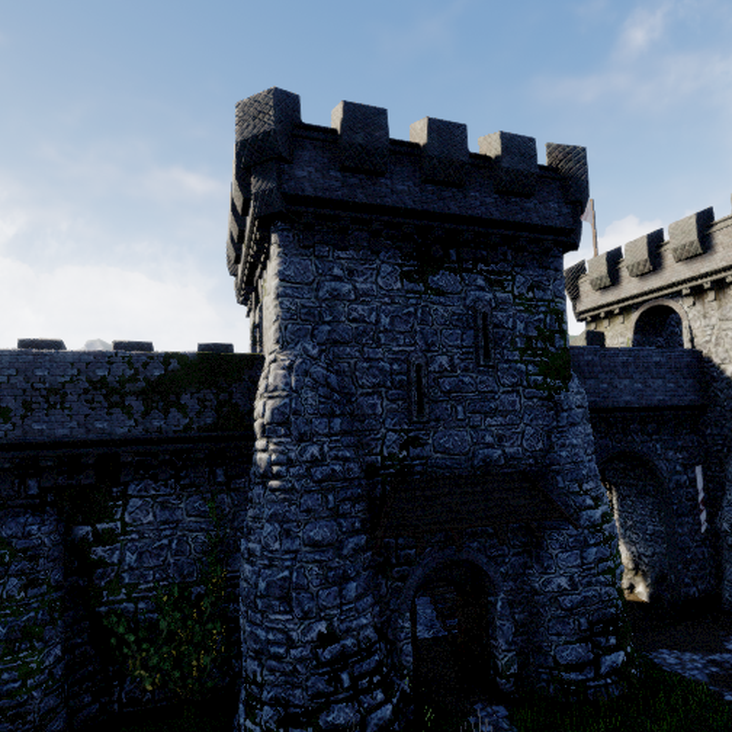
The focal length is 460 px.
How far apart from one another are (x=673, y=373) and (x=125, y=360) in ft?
72.0

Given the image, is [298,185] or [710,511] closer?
[298,185]

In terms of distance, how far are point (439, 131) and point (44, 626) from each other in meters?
17.2

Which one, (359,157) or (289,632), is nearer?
(289,632)

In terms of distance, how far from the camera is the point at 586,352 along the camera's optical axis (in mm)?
19295

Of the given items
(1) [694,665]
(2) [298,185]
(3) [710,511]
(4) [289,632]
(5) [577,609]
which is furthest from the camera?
(3) [710,511]

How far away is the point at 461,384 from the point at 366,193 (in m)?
6.25

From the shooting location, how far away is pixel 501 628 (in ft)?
44.2

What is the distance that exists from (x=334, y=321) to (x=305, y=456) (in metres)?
3.87

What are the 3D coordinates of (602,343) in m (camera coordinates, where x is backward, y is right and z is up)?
(-25.05, 12.79, 1.22)

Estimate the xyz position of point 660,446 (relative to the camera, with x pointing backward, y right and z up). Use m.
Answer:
(-20.58, 13.15, -3.60)

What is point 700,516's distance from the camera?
19588mm

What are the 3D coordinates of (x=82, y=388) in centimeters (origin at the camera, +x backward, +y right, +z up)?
(-1334, -810, -64)

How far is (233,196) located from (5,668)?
1440 centimetres

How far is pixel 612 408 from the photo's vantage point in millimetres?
19341

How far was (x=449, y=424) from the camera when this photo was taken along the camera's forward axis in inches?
547

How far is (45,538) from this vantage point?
41.1 feet

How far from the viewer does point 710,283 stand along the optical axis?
2080 cm

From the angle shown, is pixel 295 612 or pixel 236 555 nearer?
pixel 295 612

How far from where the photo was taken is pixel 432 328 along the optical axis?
14.1 m

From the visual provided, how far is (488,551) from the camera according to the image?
1379 centimetres

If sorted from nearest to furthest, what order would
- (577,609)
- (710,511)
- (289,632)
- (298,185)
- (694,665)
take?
1. (289,632)
2. (298,185)
3. (577,609)
4. (694,665)
5. (710,511)

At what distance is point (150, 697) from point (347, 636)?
6.85m
